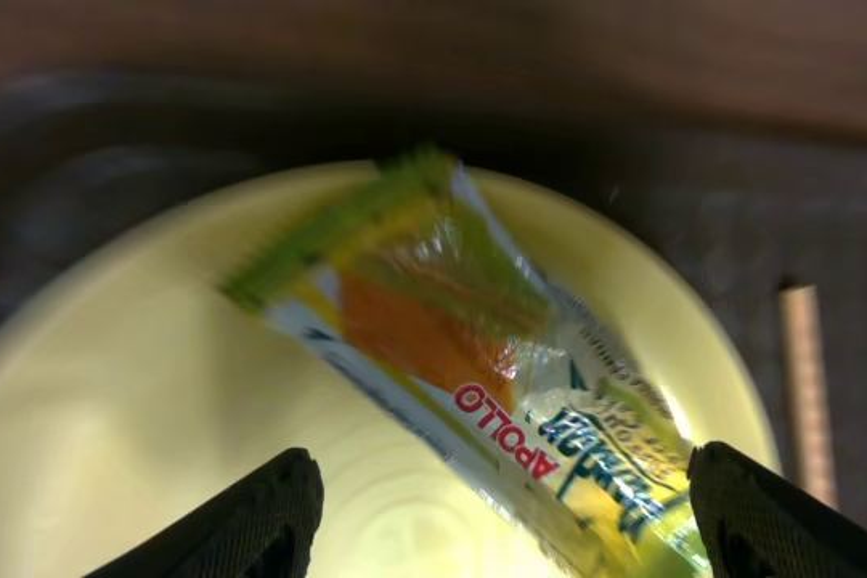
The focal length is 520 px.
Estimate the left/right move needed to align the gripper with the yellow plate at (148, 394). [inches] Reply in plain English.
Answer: Laterally, the yellow plate at (148, 394) lies away from the gripper tips by 2.9 in to the left.
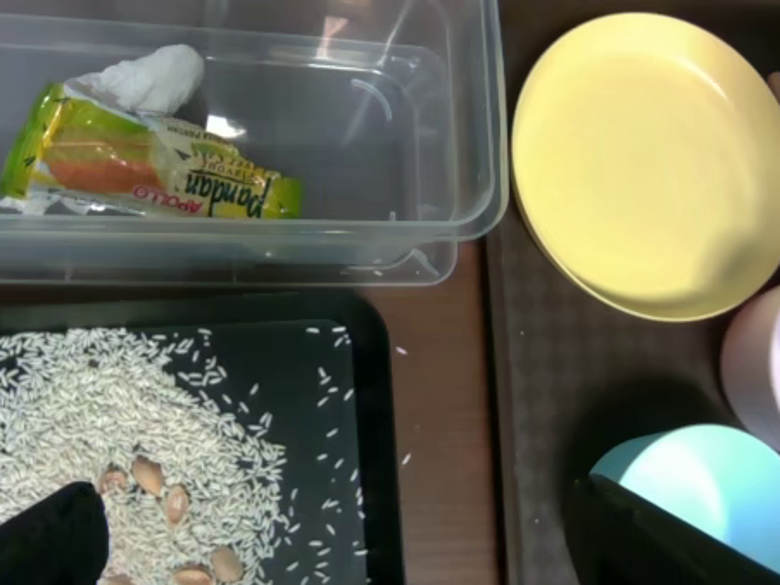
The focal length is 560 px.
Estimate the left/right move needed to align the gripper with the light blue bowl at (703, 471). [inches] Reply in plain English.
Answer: Laterally, the light blue bowl at (703, 471) lies away from the gripper tips by 8.2 in to the right.
